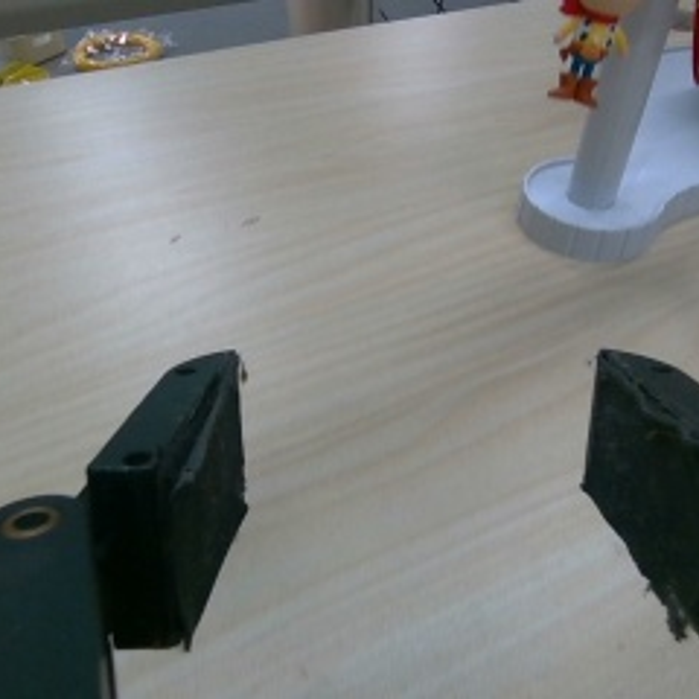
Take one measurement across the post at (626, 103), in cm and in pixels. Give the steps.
Physical span ≈ 1.9 cm
Edge pixels: (597, 93), (644, 109)
Apparent span = √((644 - 597)² + (109 - 93)²) = 50 px
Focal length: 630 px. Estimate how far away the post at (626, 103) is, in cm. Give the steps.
Distance from the camera = focal length × physical span / apparent span = 630 × 1.9 / 50 = 23.9 cm
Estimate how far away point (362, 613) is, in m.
0.157
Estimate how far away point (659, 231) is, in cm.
26.9
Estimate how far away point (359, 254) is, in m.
0.259
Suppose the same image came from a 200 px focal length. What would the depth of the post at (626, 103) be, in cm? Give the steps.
Distance from the camera = focal length × physical span / apparent span = 200 × 1.9 / 50 = 7.6 cm
